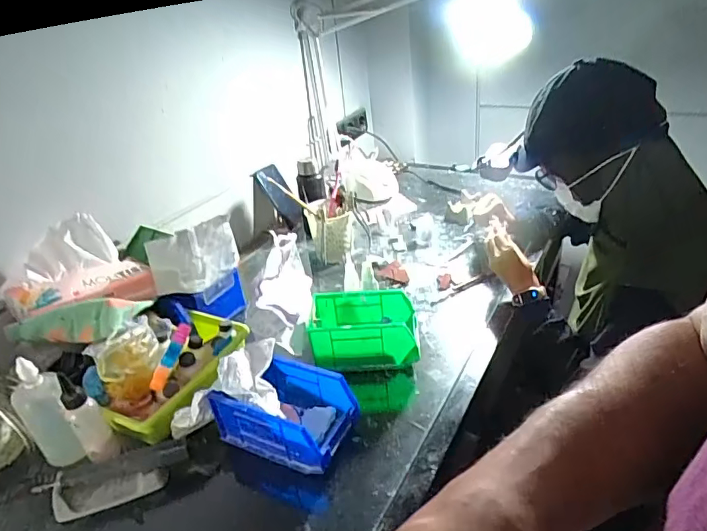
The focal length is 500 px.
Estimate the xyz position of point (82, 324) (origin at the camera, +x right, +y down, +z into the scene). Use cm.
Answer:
(-37.6, 8.2, 71.9)

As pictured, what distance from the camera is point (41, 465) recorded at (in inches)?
27.32

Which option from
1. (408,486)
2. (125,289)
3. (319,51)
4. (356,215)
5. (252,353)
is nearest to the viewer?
(408,486)

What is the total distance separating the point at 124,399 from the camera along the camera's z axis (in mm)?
704

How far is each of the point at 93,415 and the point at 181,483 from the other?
0.469ft

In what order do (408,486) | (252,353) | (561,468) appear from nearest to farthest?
(561,468)
(408,486)
(252,353)

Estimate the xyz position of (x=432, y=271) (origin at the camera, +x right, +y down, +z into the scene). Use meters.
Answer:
(0.160, 0.012, 0.992)

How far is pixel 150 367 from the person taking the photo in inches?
28.94

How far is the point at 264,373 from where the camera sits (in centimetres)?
68.6

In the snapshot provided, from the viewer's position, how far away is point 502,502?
0.196 m

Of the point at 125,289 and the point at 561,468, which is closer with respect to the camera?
the point at 561,468

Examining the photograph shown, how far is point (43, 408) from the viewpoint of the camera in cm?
65.7

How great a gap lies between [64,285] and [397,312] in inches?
19.95

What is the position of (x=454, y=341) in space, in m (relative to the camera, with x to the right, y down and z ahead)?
(0.174, 0.131, 0.848)

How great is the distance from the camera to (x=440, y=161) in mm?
1865

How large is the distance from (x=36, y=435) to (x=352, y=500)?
41.7cm

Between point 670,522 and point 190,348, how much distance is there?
0.657m

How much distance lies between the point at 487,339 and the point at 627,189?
1.067 ft

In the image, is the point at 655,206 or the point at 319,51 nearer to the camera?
the point at 655,206

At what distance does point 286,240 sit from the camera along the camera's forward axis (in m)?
0.760

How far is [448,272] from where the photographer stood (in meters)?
0.983

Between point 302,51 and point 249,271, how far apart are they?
729 mm

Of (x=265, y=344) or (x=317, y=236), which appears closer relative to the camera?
(x=265, y=344)
